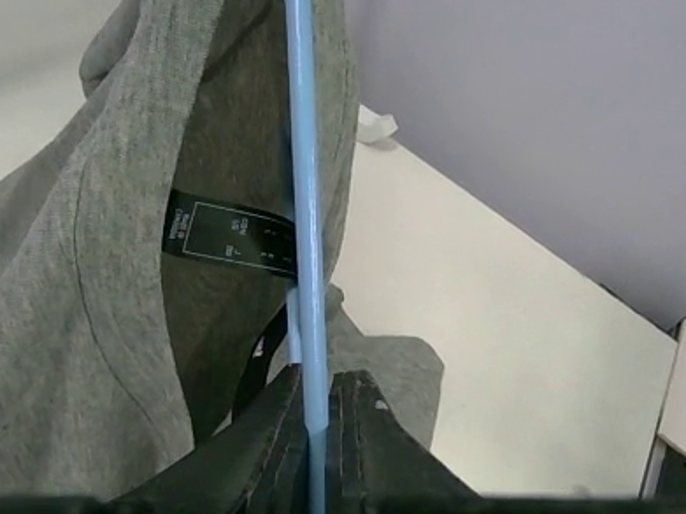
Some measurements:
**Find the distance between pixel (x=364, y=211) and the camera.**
23.8 inches

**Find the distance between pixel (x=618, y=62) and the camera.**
24.2 inches

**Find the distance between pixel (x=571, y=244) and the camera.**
28.0 inches

